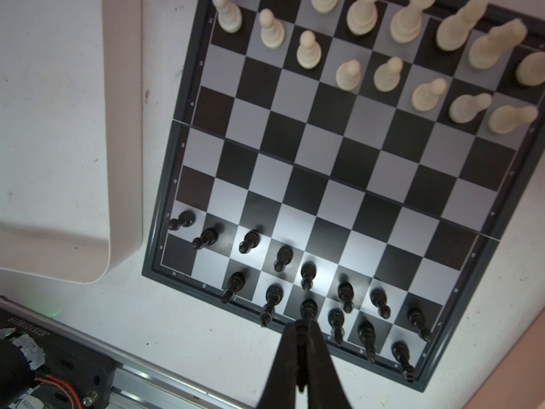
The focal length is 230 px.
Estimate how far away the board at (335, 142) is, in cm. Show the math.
True size: about 24.6 cm
Edge pixels: (183, 78), (510, 216)
Apparent size = sqrt((510 - 183)^2 + (216 - 78)^2) = 355 px
Distance from the camera = focal length * true size / apparent size = 230 * 24.6 / 355 = 15.9 cm
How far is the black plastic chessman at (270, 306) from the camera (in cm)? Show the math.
True size: about 3.3 cm
Edge pixels: (266, 324), (277, 283)
Apparent size = sqrt((277 - 266)^2 + (324 - 283)^2) = 42 px
Distance from the camera = focal length * true size / apparent size = 230 * 3.3 / 42 = 18.1 cm
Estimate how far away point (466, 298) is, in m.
0.165
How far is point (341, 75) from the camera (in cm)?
14.8
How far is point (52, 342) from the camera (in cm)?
23.5
